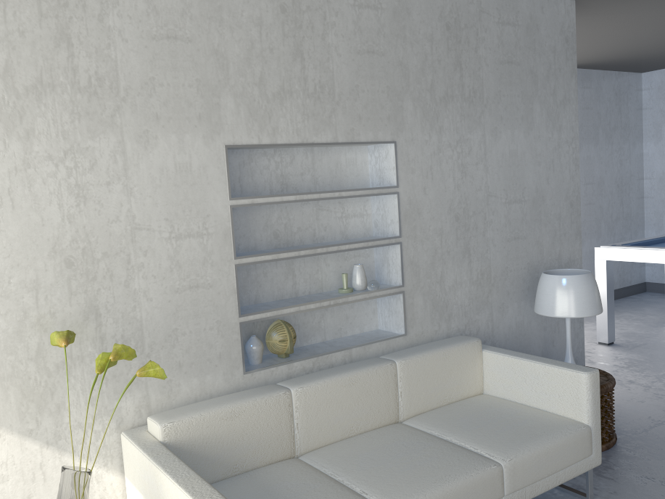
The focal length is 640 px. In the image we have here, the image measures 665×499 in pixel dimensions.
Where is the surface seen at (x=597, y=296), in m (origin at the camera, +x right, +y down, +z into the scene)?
(1.38, 0.24, 3.38)

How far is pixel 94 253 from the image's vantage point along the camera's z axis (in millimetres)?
2400

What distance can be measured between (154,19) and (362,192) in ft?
3.97

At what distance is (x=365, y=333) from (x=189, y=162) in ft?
4.45

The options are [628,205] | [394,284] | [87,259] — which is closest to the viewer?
[87,259]

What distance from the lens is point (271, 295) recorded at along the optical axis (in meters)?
3.09

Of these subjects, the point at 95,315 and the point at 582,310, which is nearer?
the point at 95,315

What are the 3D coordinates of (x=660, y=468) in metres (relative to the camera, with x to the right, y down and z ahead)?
(1.59, 1.06, 3.16)

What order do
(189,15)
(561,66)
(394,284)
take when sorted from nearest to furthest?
1. (189,15)
2. (394,284)
3. (561,66)

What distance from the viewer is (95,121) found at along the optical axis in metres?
2.38

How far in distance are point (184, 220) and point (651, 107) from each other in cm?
645

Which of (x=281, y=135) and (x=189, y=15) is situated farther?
(x=281, y=135)

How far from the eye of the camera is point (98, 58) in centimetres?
238

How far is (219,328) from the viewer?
8.88 ft

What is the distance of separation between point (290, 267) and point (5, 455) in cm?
145

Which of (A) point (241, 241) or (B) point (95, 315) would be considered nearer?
(B) point (95, 315)

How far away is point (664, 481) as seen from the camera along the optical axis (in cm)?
302

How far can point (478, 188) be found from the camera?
11.7ft

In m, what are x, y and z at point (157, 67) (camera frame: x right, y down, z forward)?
(-0.68, -0.71, 2.51)

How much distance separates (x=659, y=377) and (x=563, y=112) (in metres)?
2.00

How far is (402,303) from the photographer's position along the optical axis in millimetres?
3285

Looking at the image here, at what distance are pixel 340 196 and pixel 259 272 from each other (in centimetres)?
52

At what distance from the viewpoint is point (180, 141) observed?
8.44 ft
